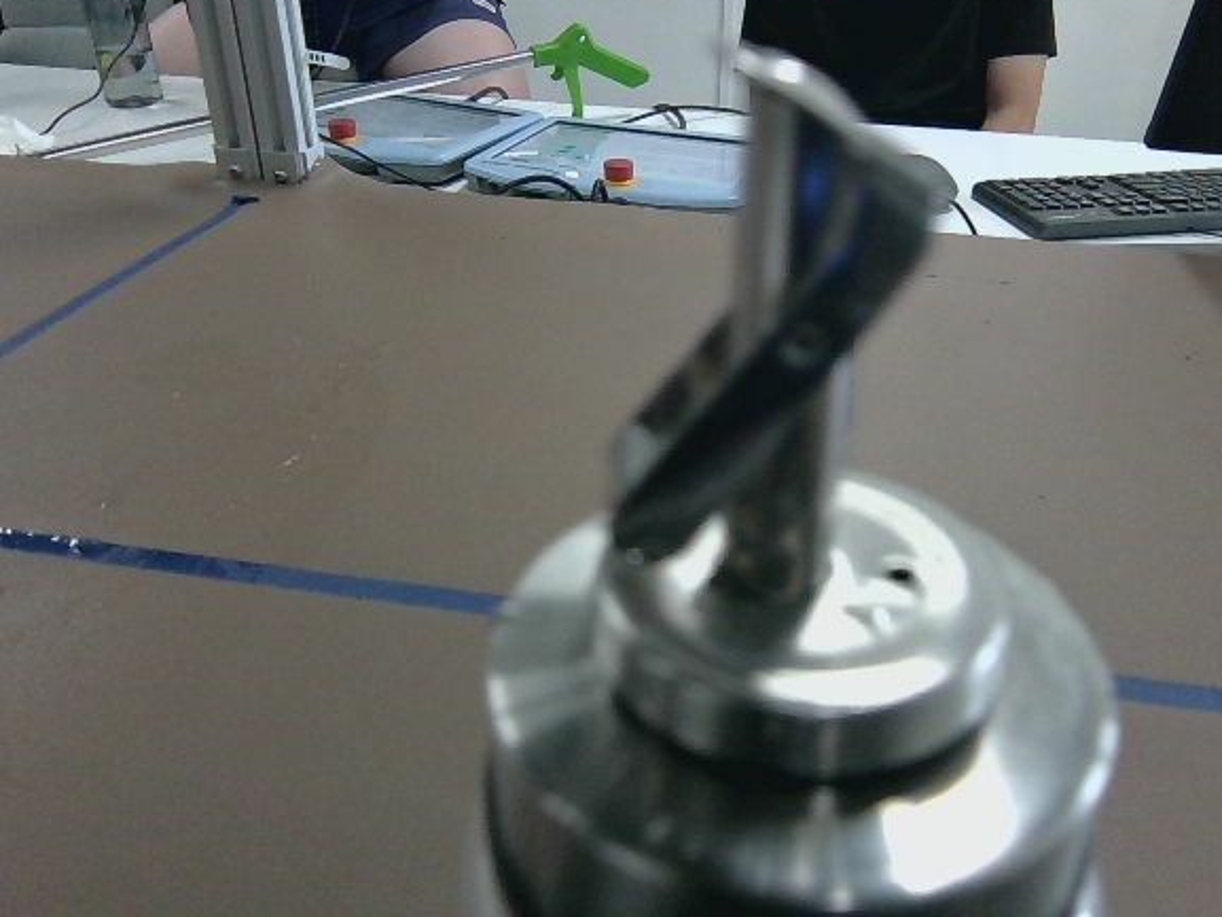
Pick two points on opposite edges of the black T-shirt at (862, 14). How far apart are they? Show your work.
Actual size ≈ 46.3 cm
Opposite edges: (744, 14), (1051, 14)
Size in pixels = 1051 - 744 = 307 px
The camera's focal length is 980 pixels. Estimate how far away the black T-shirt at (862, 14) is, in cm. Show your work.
Depth = focal length · actual size / size in pixels = 980 · 46.3 / 307 = 147.8 cm
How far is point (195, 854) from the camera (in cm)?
24.4
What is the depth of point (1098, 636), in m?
0.324
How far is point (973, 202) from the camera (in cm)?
100.9
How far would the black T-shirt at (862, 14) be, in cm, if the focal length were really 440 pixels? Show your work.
Depth = focal length · actual size / size in pixels = 440 · 46.3 / 307 = 66.4 cm
